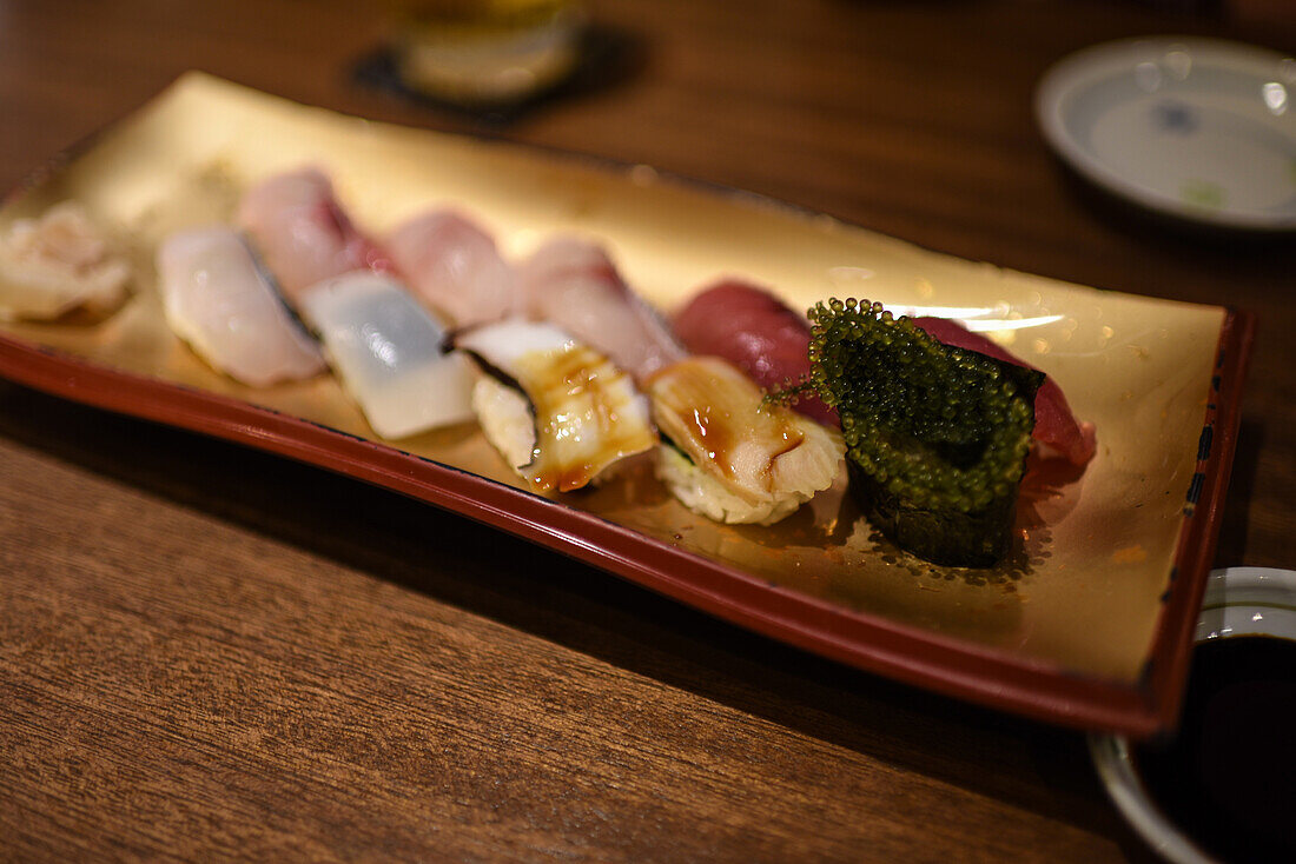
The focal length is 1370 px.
Q1. Not the length, the width: how wide is the nigiri sushi piece at x=555, y=404?
[a] 14 mm
[b] 29 mm
A1. b

Q2. Give an estimate of the overall length of the nori seaweed wrap at x=924, y=431.
[a] 57 mm
[b] 27 mm
A2. a

Q3. Planning a pinch grasp: is the nori seaweed wrap at x=924, y=431 narrower than the 64 mm finger gap?
[a] No
[b] Yes
A3. b

Q4. How far does the dark coaster at x=582, y=79 extend at its longest?
[a] 394 mm
[b] 50 mm
[c] 198 mm
[d] 100 mm
A4. d

Q5. Give me the depth of the nigiri sushi piece at x=555, y=404.
[a] 285 mm
[b] 30 mm
[c] 135 mm
[d] 64 mm
A5. a

